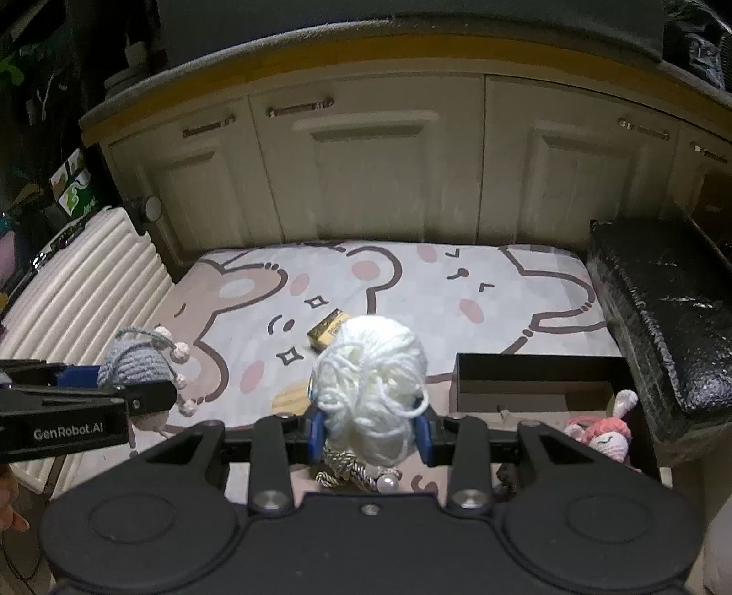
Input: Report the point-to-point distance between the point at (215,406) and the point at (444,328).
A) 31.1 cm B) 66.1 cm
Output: A
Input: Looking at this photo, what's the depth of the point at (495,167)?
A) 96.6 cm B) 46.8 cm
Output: B
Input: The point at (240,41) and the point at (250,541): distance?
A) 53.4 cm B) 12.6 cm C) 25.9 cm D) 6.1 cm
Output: A
